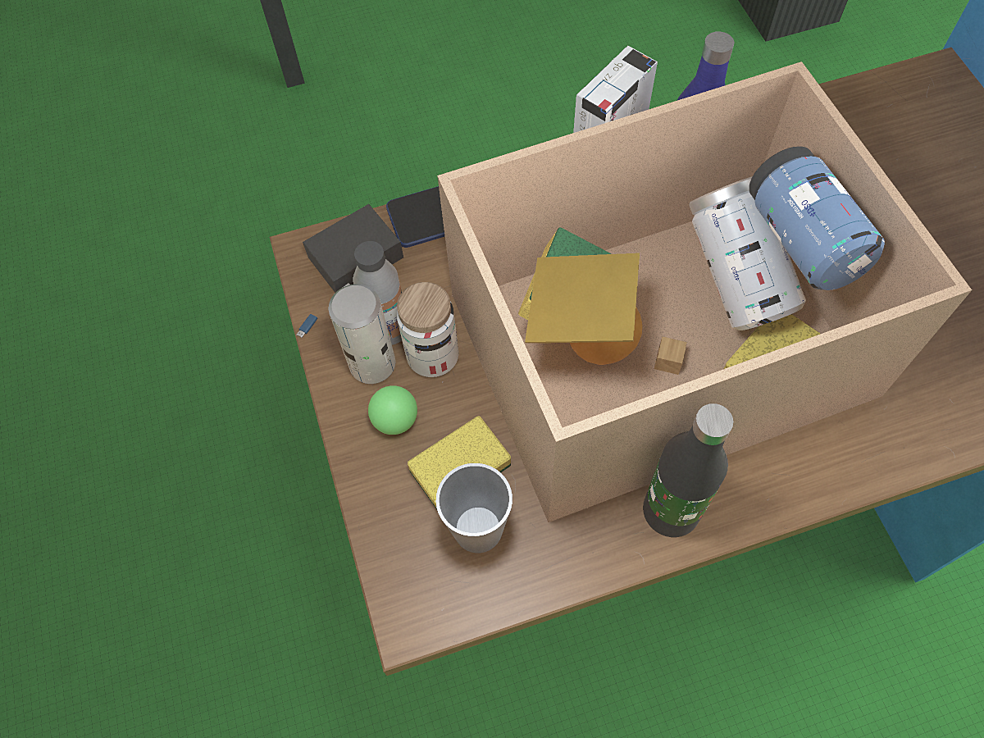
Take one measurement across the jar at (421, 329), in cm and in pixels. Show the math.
True size ≈ 5.6 cm
Edges: (401, 333), (454, 325)
Size in pixels = √((454 − 401)² + (333 − 325)²) = 54 px
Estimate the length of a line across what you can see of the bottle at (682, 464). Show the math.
True size ≈ 5.8 cm
Edges: (662, 453), (719, 486)
Size in pixels = √((719 − 662)² + (486 − 453)²) = 66 px
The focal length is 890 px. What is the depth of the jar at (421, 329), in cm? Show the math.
Distance = focal length × true size / size in pixels = 890 × 5.6 / 54 = 92.3 cm
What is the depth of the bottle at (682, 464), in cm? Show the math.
Distance = focal length × true size / size in pixels = 890 × 5.8 / 66 = 78.2 cm
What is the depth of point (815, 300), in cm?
103.8
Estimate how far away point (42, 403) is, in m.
1.975
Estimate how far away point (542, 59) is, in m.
2.412
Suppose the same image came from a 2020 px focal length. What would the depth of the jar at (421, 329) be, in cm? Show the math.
Distance = focal length × true size / size in pixels = 2020 × 5.6 / 54 = 209.5 cm
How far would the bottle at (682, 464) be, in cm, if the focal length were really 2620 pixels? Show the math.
Distance = focal length × true size / size in pixels = 2620 × 5.8 / 66 = 230.2 cm
